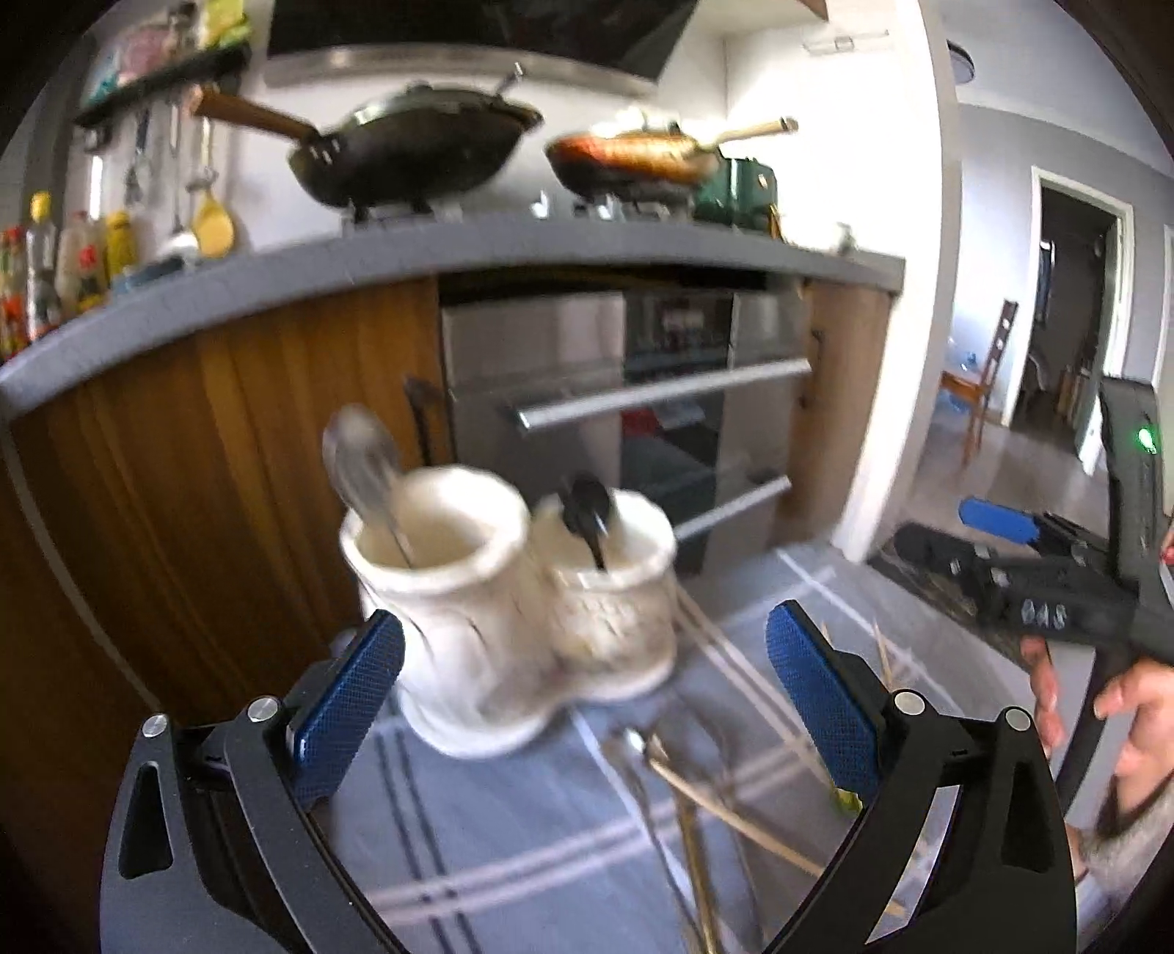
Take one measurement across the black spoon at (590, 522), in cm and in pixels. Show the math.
True size: about 2.7 cm
Opposite edges: (563, 522), (608, 522)
Apparent size = 608 - 563 = 45 px
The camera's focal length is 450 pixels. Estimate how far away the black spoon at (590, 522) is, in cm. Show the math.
Depth = focal length * true size / apparent size = 450 * 2.7 / 45 = 27.0 cm
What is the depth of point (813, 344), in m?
0.713
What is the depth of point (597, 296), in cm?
44.7
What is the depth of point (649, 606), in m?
0.232
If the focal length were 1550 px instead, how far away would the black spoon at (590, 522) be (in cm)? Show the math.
Depth = focal length * true size / apparent size = 1550 * 2.7 / 45 = 93.0 cm
